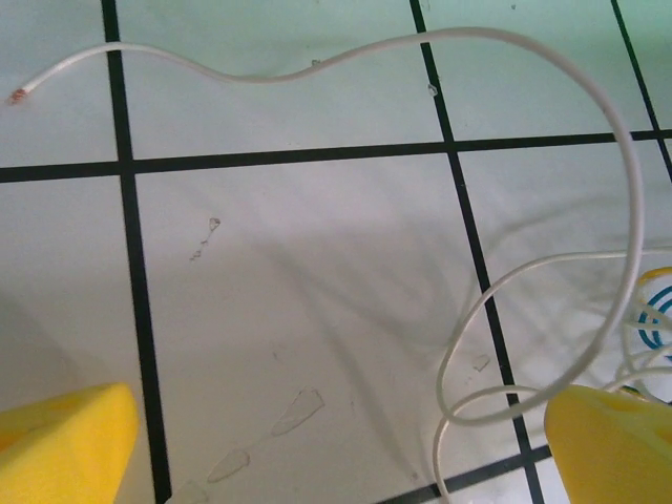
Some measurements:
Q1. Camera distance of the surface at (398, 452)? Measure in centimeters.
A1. Around 11 cm

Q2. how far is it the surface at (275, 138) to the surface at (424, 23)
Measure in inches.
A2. Around 3 in

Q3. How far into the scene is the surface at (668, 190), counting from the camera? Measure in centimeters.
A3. Around 16 cm

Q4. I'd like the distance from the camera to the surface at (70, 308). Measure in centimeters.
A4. Around 10 cm

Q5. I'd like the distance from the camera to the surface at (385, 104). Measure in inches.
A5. Around 5 in

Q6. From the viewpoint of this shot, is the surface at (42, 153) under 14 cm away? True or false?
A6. True

